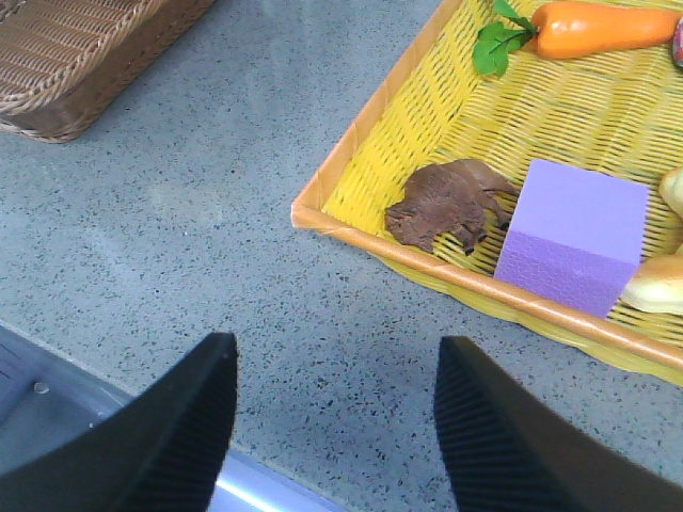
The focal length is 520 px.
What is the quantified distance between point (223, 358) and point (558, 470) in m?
0.061

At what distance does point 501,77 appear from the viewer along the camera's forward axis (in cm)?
42.8

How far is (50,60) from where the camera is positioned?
0.471 metres

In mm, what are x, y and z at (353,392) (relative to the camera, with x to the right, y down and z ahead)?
(9, 84, 296)

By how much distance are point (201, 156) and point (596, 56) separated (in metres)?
0.331

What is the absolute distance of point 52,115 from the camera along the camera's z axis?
396mm

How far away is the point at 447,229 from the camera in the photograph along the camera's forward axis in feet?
1.052

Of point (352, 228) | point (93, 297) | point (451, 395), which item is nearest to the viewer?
point (451, 395)

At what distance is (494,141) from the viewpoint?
0.388 metres

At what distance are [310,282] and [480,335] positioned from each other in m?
0.110

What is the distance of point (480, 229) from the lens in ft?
1.036

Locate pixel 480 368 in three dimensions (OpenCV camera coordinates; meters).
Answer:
(0.026, 0.023, 0.097)

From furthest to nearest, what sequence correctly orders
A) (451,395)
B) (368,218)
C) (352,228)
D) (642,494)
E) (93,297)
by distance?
(93,297) → (368,218) → (352,228) → (451,395) → (642,494)

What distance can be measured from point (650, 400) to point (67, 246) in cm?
37.2

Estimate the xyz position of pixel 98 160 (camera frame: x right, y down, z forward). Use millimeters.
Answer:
(-186, -64, 411)

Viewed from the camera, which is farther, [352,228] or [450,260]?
[450,260]

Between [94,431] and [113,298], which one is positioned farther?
[113,298]

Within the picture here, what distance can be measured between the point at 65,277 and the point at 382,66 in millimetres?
301

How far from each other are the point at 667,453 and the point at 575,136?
22.1cm

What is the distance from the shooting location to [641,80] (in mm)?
419

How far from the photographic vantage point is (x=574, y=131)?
391mm

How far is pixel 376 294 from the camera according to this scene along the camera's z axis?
0.331 meters

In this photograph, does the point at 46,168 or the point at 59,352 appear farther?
the point at 46,168
